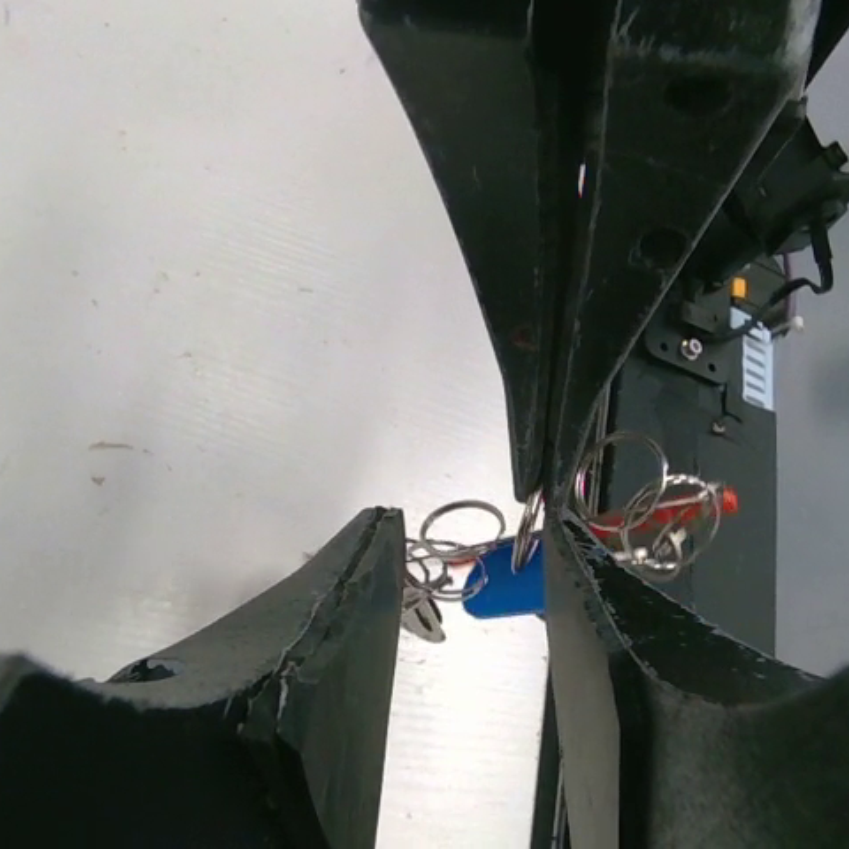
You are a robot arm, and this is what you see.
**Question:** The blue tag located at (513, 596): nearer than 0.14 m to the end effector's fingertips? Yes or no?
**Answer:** yes

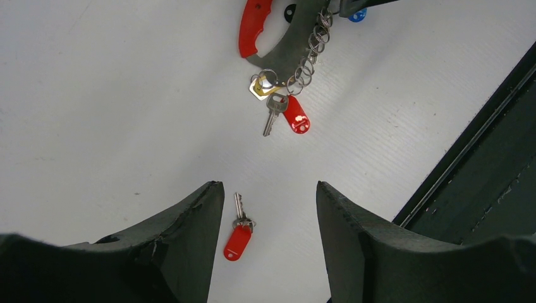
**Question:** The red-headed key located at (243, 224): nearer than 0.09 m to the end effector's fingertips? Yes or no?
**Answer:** no

